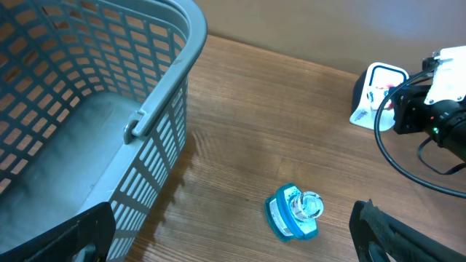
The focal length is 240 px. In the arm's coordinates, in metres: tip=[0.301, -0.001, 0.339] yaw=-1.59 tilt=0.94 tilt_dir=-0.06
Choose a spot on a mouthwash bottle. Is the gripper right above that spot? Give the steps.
Mouthwash bottle: at (293, 207)
Where the gripper would land: (218, 244)
Gap right in the picture ≈ 0.091 m
Gap up in the picture ≈ 0.040 m
Picture right, in the arm's axes = (cos(yaw), sin(yaw)) = (cos(-1.59), sin(-1.59)) = (-0.019, -1.000)
Picture up, in the arm's axes = (-sin(yaw), cos(yaw)) = (1.000, -0.019)
Move = gap right × picture right + gap up × picture up = 0.091 × (-0.019, -1.000) + 0.040 × (1.000, -0.019) = (0.038, -0.092) m
Target = tip + move = (0.301, -0.001) + (0.038, -0.092) = (0.339, -0.093) m
Length of the move = √(0.038² + (-0.092)²) = 0.100 m
Lined up (within 0.02 m)? 0.100 ≥ 0.02, so no
